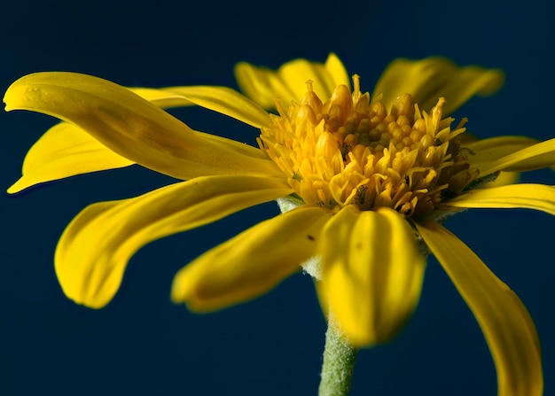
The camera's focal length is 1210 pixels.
The camera sees the surface at (366, 131) at a depth of 8.8 cm.
The range from the camera to the yellow petal at (145, 224) is 7.5 cm.
The elongated petal at (129, 125) has a depth from the camera of 8.2 cm.
Along the camera's viewing axis, the surface at (402, 186) is 8.2 cm out.
Taking depth into account, the elongated petal at (129, 125) and the yellow petal at (145, 224) are 1.0 cm apart.
The z-distance from the camera to the surface at (90, 230) is 7.4 cm.
The surface at (402, 186) and the surface at (360, 266) are 1.3 cm apart.
